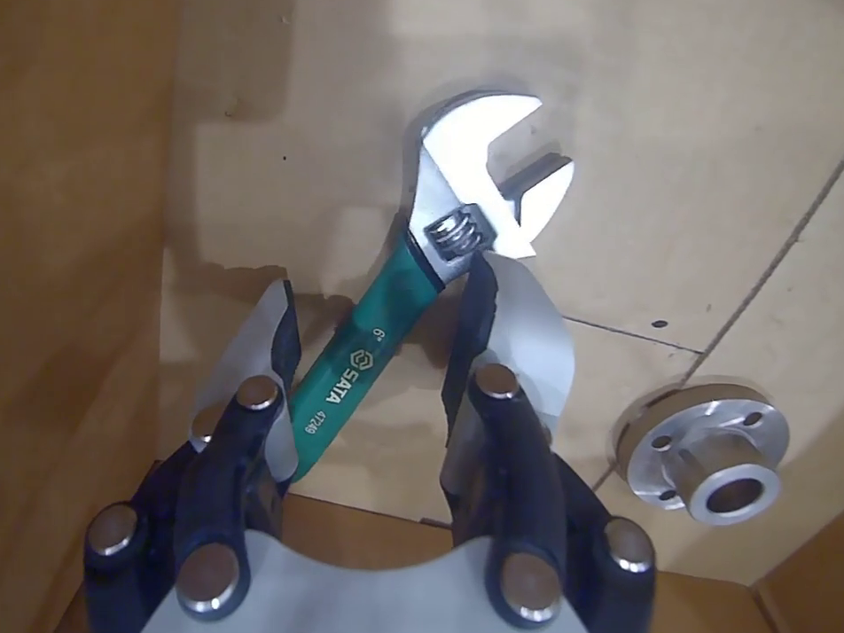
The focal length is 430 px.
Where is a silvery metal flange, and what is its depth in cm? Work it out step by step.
Location: (703, 450)
Opposite edges: (689, 512), (713, 384)
Size in pixels = sqrt((713 - 689)^2 + (512 - 384)^2) = 130 px
True size: about 4.3 cm
Depth = focal length * true size / size in pixels = 430 * 4.3 / 130 = 14.2 cm
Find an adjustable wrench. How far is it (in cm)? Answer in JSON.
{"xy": [459, 213], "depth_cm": 11.5}
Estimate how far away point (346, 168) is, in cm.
11.6
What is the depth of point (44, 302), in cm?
8.2
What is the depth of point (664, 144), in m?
0.107
